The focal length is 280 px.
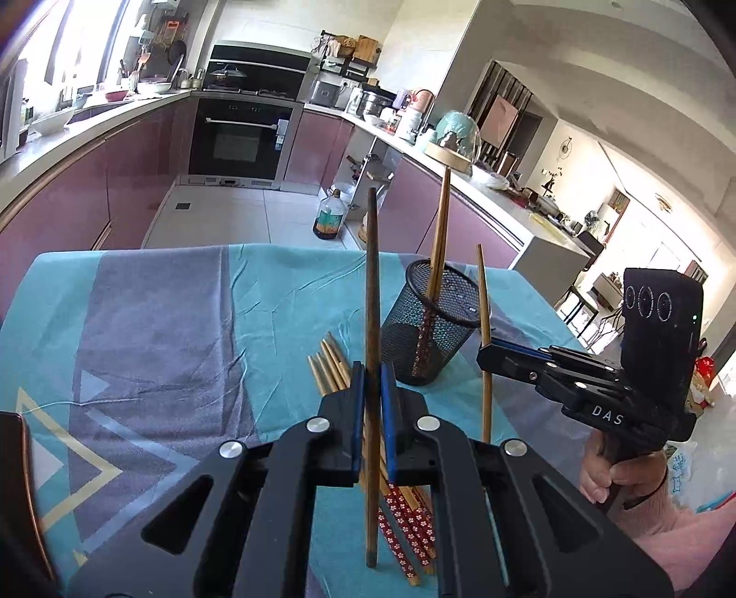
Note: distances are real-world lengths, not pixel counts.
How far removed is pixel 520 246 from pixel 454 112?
1178 millimetres

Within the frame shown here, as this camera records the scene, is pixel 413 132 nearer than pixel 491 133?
Yes

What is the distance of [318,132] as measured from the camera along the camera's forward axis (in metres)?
1.920

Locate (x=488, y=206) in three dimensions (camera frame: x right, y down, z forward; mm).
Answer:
(373, -279, 794)

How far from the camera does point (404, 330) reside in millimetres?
230

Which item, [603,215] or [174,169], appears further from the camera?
[603,215]

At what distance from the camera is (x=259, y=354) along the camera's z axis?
22.0 centimetres

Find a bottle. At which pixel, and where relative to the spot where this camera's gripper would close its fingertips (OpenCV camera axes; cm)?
[329, 216], offset (-25.0, -54.0, 161.1)

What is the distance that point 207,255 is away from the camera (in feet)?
0.898

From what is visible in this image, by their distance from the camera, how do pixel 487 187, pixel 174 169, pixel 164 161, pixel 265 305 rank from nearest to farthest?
pixel 265 305
pixel 487 187
pixel 164 161
pixel 174 169

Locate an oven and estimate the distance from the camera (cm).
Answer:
[239, 134], 169.9 cm

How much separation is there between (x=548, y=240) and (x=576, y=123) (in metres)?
4.270

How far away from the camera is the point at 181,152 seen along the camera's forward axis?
5.153ft

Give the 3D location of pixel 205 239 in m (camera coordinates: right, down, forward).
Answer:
(-0.933, -0.325, 1.403)

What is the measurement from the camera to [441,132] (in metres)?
1.417

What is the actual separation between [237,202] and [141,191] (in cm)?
88.9

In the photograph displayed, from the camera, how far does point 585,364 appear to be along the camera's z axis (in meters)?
0.150

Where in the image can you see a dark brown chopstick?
[373, 295]

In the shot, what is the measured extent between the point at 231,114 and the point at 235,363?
212.4 centimetres

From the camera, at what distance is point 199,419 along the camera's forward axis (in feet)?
0.519
